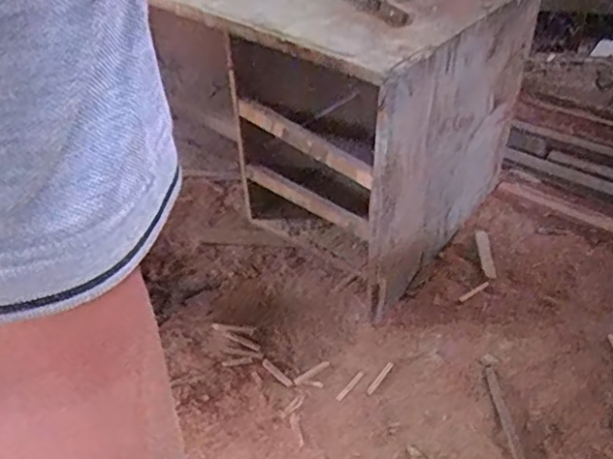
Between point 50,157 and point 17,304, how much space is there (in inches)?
2.00

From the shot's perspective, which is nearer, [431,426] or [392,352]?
[431,426]

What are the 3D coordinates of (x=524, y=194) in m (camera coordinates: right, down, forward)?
(0.806, -0.133, 2.066)

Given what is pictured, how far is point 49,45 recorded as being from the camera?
0.184m

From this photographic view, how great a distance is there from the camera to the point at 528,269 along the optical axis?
1.713m

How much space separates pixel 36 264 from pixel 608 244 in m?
1.973

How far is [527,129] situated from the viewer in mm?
2332

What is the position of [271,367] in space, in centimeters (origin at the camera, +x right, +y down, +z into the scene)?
(-8.8, 36.4, 152.6)

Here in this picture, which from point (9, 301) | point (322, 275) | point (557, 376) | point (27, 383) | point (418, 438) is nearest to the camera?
point (9, 301)

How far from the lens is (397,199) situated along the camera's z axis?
138.4 cm

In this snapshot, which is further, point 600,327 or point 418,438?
point 600,327

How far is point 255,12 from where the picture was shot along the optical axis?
133.2 centimetres

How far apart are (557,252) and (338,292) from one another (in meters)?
0.728

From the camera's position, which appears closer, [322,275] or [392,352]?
[392,352]

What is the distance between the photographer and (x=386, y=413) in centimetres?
137.6

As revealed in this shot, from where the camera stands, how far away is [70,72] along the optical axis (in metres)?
0.190

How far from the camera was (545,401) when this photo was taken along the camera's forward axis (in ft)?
4.575

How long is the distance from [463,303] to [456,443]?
44.2 cm

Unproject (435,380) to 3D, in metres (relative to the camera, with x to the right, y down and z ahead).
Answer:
(0.338, 0.396, 1.463)

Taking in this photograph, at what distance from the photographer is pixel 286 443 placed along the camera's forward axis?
4.340 feet

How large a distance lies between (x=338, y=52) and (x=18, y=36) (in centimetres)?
106.2

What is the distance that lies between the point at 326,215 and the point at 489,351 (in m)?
0.577

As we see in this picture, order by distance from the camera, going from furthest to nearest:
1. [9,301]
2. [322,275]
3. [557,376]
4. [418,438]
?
1. [322,275]
2. [557,376]
3. [418,438]
4. [9,301]
